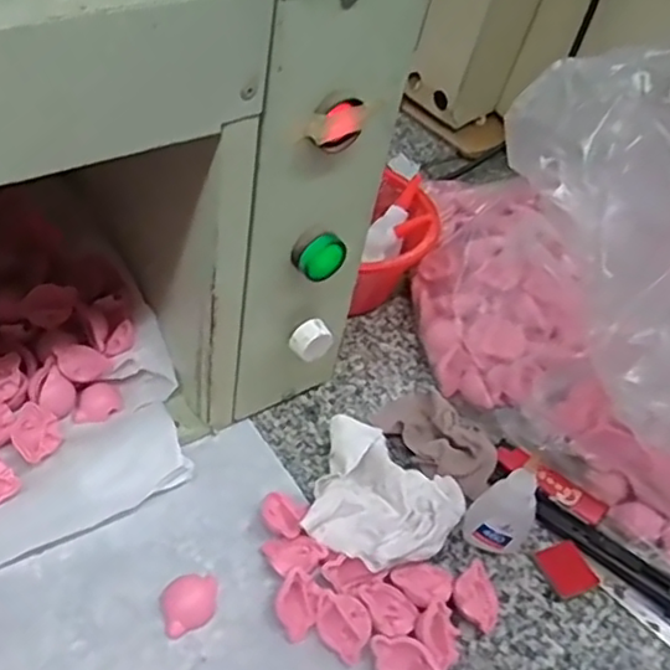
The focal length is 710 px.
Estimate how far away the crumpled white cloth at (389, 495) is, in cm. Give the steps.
Endpoints: (329, 429), (465, 511)
Physical size ≈ 9.7 cm
Size in pixels = √((465 − 329)² + (511 − 429)²) = 159 px
Depth = focal length × physical size ÷ size in pixels = 710 × 9.7 ÷ 159 = 43.3 cm
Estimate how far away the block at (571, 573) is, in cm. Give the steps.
Endpoints: (551, 546), (583, 594)
Physical size ≈ 3.5 cm
Size in pixels = √((583 − 551)² + (594 − 546)²) = 58 px
Depth = focal length × physical size ÷ size in pixels = 710 × 3.5 ÷ 58 = 42.8 cm
